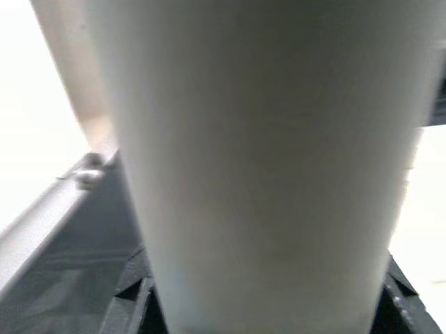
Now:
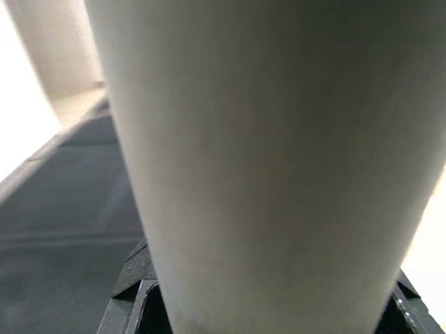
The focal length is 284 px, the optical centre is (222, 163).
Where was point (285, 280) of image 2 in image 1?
out of view
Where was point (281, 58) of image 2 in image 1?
out of view
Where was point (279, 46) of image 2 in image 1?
out of view
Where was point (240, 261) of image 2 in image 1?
out of view
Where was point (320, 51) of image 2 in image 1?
out of view
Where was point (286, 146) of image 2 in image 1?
out of view
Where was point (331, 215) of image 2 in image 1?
out of view
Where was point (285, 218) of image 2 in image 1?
out of view
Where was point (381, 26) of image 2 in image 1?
out of view
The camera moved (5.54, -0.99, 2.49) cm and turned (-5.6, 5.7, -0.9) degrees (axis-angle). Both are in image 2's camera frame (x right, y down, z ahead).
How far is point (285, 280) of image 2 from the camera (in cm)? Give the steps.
Same point in image 1: out of view, so can't triangulate
Estimated depth ≈ 5.5 cm
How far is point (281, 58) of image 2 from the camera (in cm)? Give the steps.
Same point in image 1: out of view, so can't triangulate
Estimated depth ≈ 4.3 cm
